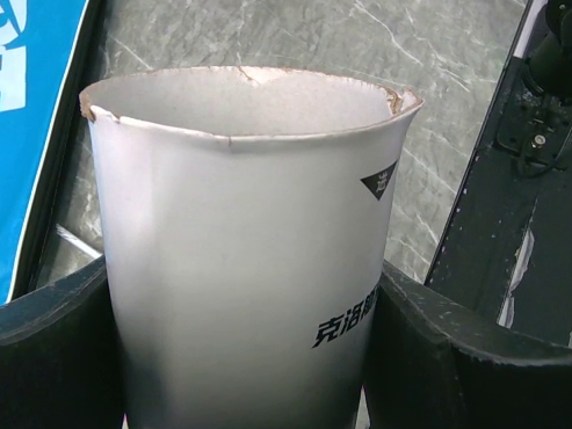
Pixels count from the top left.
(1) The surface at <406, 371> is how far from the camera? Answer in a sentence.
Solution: The camera is separated from the surface at <406, 371> by 8.7 cm.
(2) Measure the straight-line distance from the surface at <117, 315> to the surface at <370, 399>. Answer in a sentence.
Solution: A straight line from the surface at <117, 315> to the surface at <370, 399> would be 6.6 cm long.
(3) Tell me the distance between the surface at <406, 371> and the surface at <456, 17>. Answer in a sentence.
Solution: The surface at <406, 371> and the surface at <456, 17> are 51.2 cm apart.
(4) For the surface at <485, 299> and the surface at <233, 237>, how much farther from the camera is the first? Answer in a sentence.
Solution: Along the viewing axis, the surface at <485, 299> lies beyond the surface at <233, 237> by 31.2 cm.
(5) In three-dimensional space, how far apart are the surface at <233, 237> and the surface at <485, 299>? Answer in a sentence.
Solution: distance from the surface at <233, 237> to the surface at <485, 299> is roughly 36.4 cm
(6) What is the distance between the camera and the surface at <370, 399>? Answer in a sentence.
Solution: The scene depth at the surface at <370, 399> is 11.7 cm.
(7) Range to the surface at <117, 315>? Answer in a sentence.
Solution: From where the picture was taken, the surface at <117, 315> is about 9.6 cm away.
